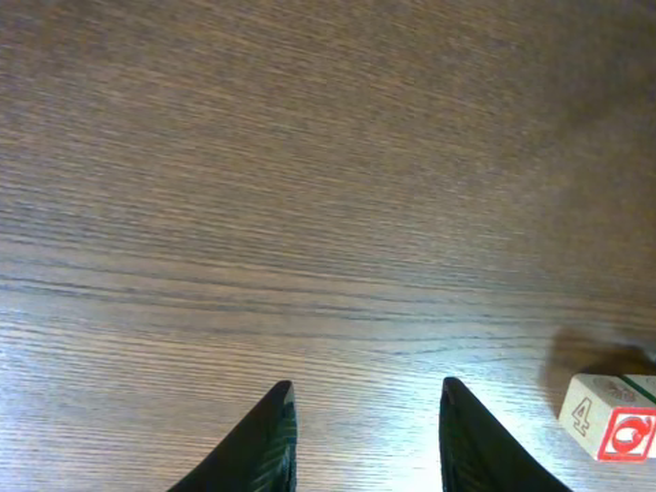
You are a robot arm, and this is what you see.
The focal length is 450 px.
camera range to the spot at pixel (160,416): 20.1 centimetres.
the spot at pixel (246,280) distance from lens: 19.0 centimetres.
depth reading for the spot at pixel (222,119): 17.4 centimetres.
the spot at pixel (246,280) → the spot at pixel (306,336) length: 3.7 centimetres.
farther target (the spot at pixel (306,336), the spot at pixel (137,114)): The spot at pixel (306,336).
the spot at pixel (75,340) camera range: 18.8 centimetres.
camera depth of the spot at pixel (272,293): 19.3 centimetres.
